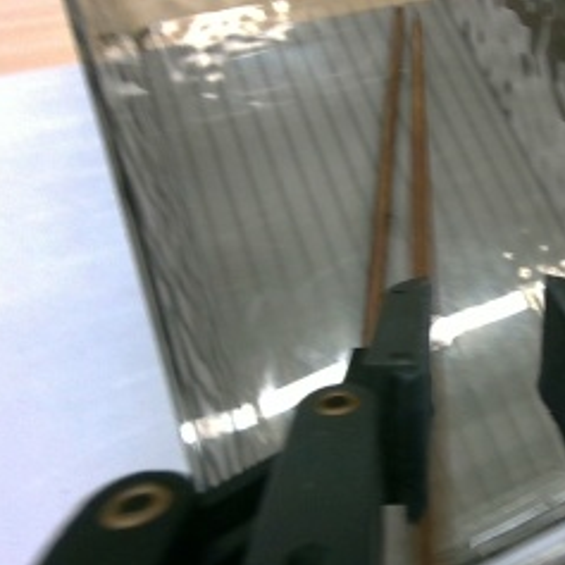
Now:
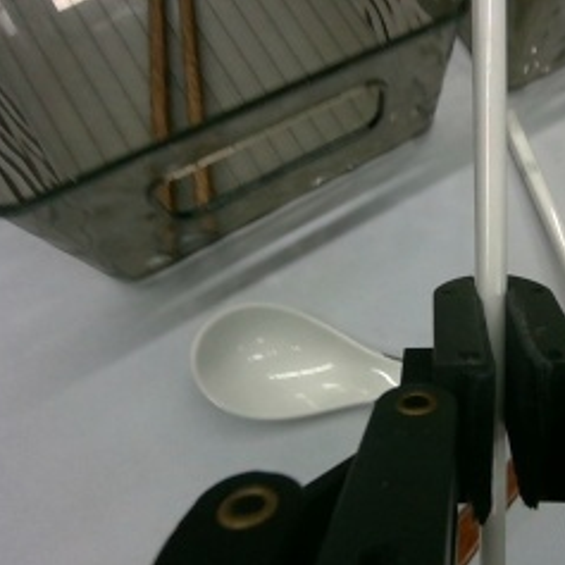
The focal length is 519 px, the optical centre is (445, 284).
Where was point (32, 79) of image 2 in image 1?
[244, 325]
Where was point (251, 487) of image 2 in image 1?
on the gripper
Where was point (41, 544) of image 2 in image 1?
out of view
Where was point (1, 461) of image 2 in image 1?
out of view
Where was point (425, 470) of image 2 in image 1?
on the gripper
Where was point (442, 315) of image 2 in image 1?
on the gripper
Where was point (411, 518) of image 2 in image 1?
on the gripper
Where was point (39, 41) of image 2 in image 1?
[258, 280]
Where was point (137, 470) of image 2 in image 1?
out of view
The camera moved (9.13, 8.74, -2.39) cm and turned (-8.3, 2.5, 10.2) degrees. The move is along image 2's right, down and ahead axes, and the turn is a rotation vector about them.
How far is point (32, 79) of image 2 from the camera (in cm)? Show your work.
Match in image 1: (244, 325)
Lens distortion: small
Corrected for the turn = (244, 325) rotated by (8.3, -2.5, -10.2) degrees = (223, 288)
Parallax in y = 288 - 79 = 209 px
Pixels from centre = 288 - 284 = 4 px
Depth = (focal length × move down - pixels from centre × move ahead) / parallax = (519 × 8.74 - 4 × (-2.39)) / 209 = (4536.06 - (-9.56)) / 209 = 4545.62 / 209 = 21.7 cm
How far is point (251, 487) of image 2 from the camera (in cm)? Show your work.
Match in image 1: it moves with the camera, so can't triangulate
Depth ≈ 5.8 cm
